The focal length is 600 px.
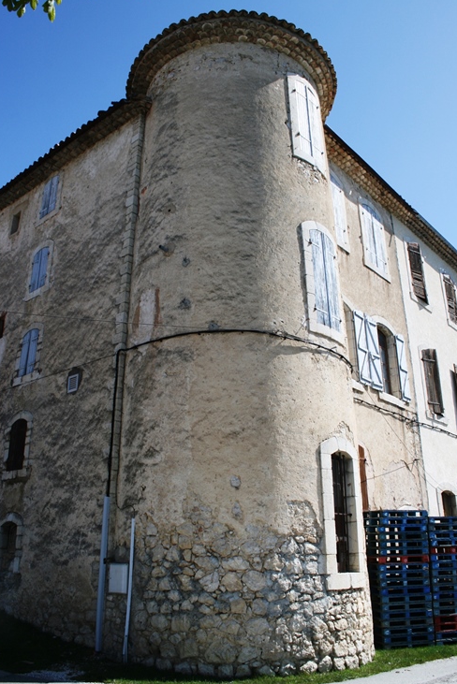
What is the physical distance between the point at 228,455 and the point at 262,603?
2.05m

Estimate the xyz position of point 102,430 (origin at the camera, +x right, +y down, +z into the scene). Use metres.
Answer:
(-2.17, 1.53, 10.40)

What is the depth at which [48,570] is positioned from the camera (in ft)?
34.8

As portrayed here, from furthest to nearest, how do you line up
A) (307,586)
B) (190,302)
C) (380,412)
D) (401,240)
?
(401,240)
(380,412)
(190,302)
(307,586)

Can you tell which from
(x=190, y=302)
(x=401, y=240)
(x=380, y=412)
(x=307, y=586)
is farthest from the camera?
(x=401, y=240)

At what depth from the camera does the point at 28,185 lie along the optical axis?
51.4 ft

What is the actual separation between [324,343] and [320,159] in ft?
13.5

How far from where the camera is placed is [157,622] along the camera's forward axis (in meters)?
8.27

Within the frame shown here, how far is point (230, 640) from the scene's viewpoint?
785 cm

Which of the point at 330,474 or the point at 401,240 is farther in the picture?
the point at 401,240

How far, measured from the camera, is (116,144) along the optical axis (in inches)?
516

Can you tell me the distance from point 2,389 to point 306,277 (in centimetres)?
778

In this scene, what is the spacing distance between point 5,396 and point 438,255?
1380 centimetres

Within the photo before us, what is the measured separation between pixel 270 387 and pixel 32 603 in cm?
594

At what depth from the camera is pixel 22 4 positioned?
4.67 meters

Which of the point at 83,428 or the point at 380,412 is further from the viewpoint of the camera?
the point at 380,412

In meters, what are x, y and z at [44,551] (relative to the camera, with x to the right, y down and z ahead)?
(-3.33, 3.79, 10.87)

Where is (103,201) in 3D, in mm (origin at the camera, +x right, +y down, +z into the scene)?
(-2640, -2966, 12778)

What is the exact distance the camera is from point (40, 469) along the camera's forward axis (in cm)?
1168

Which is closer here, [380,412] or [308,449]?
[308,449]

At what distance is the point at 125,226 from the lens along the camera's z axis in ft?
38.8

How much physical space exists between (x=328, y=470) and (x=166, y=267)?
4330 mm

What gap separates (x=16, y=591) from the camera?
11201 mm
